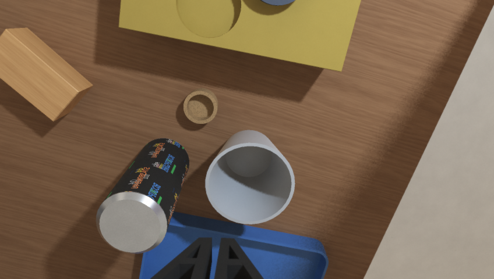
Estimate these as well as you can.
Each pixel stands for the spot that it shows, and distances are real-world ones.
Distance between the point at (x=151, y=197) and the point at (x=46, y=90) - 16 centimeters
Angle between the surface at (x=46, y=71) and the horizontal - 0°
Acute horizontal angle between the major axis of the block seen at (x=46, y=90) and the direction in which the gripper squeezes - 44°
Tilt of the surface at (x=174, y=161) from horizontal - 90°
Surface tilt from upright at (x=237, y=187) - 9°
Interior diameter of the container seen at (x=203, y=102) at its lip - 3 centimeters
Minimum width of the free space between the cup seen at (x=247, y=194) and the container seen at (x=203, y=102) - 3 centimeters
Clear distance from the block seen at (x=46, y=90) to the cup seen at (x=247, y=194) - 14 centimeters
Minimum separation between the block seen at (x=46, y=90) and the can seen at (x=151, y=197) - 8 centimeters
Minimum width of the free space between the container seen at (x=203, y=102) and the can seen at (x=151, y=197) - 3 centimeters
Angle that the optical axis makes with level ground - 72°
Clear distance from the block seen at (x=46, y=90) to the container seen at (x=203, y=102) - 9 centimeters
